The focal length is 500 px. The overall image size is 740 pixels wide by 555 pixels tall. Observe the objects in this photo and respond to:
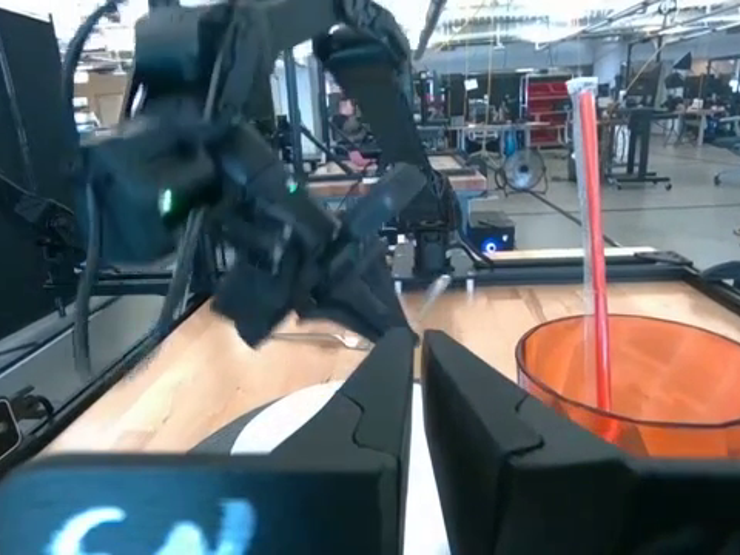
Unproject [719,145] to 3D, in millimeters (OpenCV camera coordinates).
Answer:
(2987, -1127, 4234)

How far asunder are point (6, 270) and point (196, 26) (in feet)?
8.930

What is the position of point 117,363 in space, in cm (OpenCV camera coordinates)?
(-28.4, 9.6, 56.1)

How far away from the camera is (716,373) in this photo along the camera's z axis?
204 millimetres

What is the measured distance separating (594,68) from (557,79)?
314mm

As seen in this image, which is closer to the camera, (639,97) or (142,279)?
(142,279)

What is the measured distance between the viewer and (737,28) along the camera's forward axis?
13.148 ft

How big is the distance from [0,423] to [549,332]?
42.6 cm

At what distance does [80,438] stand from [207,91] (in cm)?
33.0

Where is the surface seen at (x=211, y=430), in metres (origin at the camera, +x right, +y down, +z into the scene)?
(-0.138, 0.134, 0.436)

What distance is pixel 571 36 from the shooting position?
4.151 meters

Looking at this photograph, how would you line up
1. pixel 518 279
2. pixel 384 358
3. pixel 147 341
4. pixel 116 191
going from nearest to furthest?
pixel 384 358
pixel 116 191
pixel 147 341
pixel 518 279

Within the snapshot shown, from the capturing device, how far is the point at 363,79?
0.532 meters

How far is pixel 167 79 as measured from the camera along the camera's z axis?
0.926 ft

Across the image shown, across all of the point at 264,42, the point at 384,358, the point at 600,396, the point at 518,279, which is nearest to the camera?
the point at 384,358

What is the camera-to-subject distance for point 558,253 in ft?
2.834

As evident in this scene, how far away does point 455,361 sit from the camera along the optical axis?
8.9 centimetres

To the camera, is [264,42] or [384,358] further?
[264,42]

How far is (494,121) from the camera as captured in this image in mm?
4377

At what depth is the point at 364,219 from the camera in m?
0.322

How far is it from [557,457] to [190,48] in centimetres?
29.6

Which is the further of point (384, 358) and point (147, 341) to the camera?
point (147, 341)
